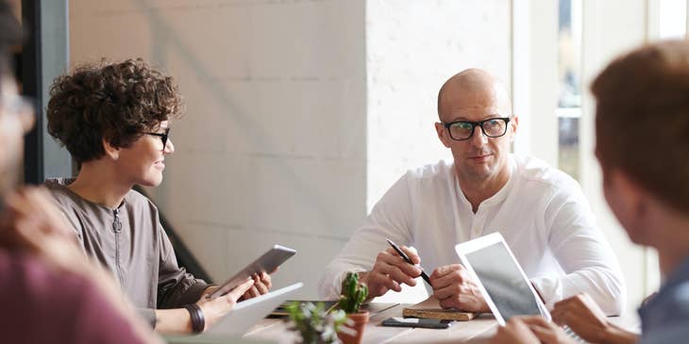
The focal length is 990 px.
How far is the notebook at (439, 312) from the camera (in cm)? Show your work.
Edge pixels: (402, 309), (477, 315)
Physical span ≈ 17.8 cm
Span in pixels = √((477 - 402)² + (315 - 309)²) = 75 px
Depth = focal length · physical span / span in pixels = 990 · 17.8 / 75 = 235.0 cm
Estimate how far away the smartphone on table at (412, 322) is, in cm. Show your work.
Edge pixels: (382, 321), (451, 324)
Physical span ≈ 16.1 cm
Span in pixels = √((451 - 382)² + (324 - 321)²) = 69 px
Depth = focal length · physical span / span in pixels = 990 · 16.1 / 69 = 231.0 cm
